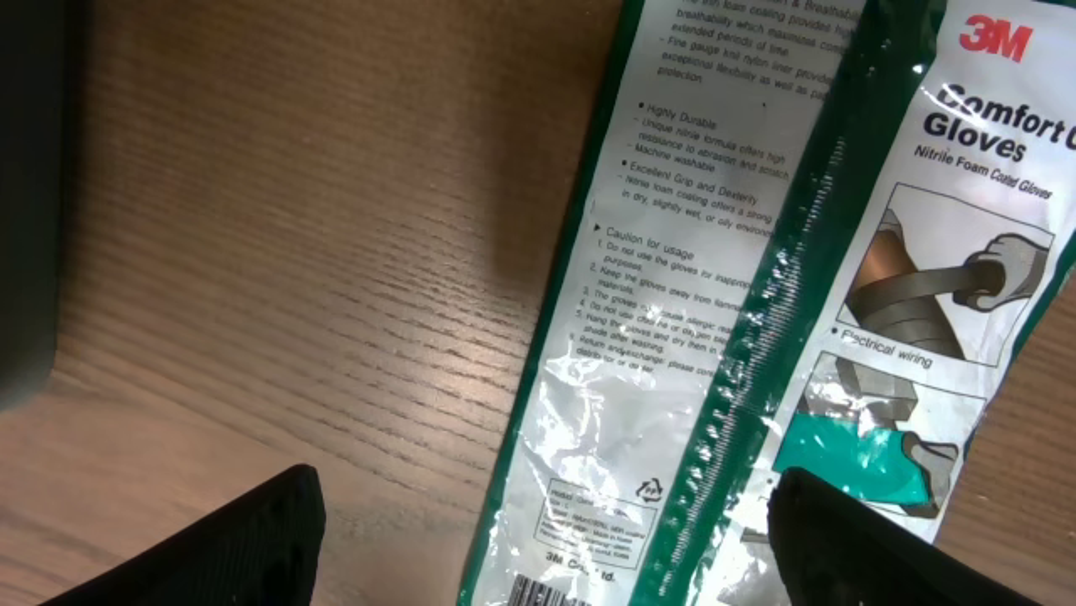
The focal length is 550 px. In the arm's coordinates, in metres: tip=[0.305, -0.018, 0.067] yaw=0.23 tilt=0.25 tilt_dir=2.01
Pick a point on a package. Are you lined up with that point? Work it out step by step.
Package: at (816, 255)
Going straight down, the gripper lands at: (552, 371)
Offset right in the image ≈ 0.070 m
Offset up in the image ≈ 0.036 m
Image right, in the arm's axes = (cos(yaw), sin(yaw)) = (cos(0.23), sin(0.23)) = (0.974, 0.228)
Image up, in the arm's axes = (-sin(yaw), cos(yaw)) = (-0.228, 0.974)
Move = offset right * image right + offset up * image up = 0.070 * (0.974, 0.228) + 0.036 * (-0.228, 0.974) = (0.060, 0.051) m
Target = tip + move = (0.305, -0.018) + (0.060, 0.051) = (0.365, 0.033) m
Distance to move = sqrt(0.060^2 + 0.051^2) = 0.079 m
Lined up (within 0.02 m)? 0.079 >= 0.02, so no
